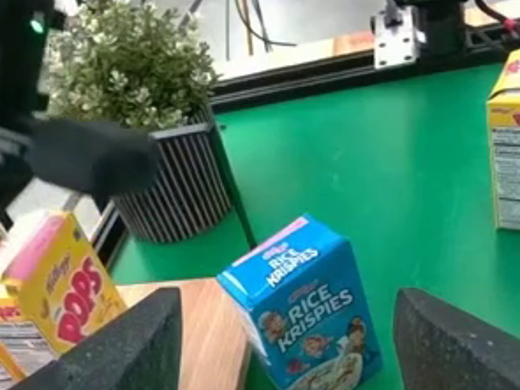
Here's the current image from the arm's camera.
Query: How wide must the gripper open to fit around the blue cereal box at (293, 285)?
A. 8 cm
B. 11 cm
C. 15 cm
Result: A. 8 cm
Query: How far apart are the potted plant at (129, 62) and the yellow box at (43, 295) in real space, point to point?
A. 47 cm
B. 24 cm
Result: B. 24 cm
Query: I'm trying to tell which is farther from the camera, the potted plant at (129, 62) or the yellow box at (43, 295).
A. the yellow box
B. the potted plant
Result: B. the potted plant
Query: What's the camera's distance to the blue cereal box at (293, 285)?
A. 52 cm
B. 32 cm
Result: B. 32 cm
